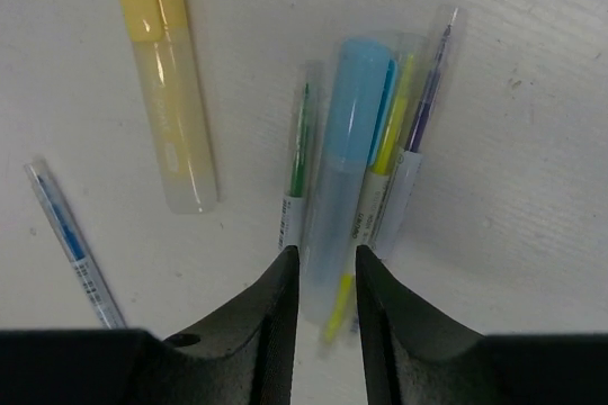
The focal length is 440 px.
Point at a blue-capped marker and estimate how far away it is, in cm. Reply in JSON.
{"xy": [346, 140], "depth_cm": 16.1}
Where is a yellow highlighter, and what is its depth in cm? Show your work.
Position in the image: (166, 62)
Edges: (136, 68), (195, 56)
Apparent size = √((195 - 136)² + (68 - 56)²) = 60 px
Actual size ≈ 2.4 cm
Depth = focal length × actual size / apparent size = 440 × 2.4 / 60 = 17.6 cm
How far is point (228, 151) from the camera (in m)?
0.192
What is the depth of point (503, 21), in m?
0.151
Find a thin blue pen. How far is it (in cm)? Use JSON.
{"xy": [70, 243], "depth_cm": 22.6}
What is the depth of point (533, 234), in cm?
17.6
